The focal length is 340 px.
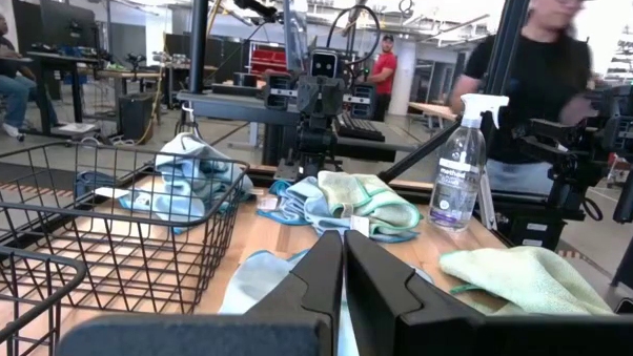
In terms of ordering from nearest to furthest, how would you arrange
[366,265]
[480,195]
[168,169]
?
1. [366,265]
2. [168,169]
3. [480,195]

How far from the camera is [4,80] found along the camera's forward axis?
12.542 ft

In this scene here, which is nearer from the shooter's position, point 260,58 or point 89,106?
point 260,58

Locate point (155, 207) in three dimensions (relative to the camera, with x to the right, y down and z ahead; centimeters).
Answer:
(-26.2, 4.8, 54.5)

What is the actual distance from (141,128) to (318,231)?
479.0 cm

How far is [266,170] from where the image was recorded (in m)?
0.833

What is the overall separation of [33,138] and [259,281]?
4.983 m

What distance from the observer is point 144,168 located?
749 millimetres

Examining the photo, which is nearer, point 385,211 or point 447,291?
point 447,291

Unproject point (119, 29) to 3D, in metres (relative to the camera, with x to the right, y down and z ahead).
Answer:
(-2.959, -2.223, 5.060)

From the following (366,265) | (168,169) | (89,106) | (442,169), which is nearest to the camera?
(366,265)

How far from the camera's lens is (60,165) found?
3.316 metres

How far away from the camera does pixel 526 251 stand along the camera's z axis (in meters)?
0.434

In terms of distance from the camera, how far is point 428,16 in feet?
16.439

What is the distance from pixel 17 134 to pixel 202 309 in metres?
5.058

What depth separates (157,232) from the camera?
20.04 inches

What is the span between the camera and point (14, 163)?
3198 millimetres

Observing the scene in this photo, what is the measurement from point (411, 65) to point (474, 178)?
4.911m

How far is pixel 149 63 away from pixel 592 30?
228.06 inches

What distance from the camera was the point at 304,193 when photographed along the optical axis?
24.17 inches

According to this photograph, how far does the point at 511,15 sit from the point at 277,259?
25.20 inches

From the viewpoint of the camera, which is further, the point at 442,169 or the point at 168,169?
the point at 442,169

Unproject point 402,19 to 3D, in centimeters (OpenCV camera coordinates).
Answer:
(125.3, -232.8, 503.0)
